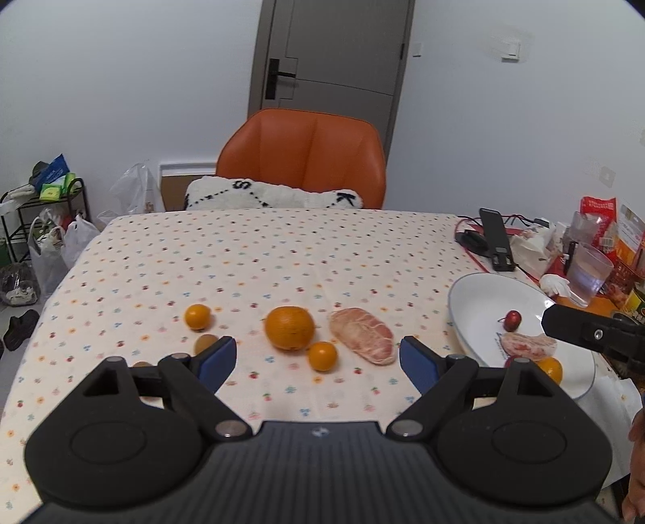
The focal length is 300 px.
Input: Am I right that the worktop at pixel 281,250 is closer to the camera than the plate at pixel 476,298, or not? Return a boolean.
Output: false
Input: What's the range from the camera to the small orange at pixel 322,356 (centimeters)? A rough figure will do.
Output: 24 centimeters
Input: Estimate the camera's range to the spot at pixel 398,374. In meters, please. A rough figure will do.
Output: 0.25 meters
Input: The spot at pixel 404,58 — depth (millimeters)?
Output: 1446 millimeters
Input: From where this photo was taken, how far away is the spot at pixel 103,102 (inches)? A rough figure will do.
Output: 45 inches
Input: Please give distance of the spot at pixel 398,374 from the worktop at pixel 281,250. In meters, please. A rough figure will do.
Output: 0.23 meters
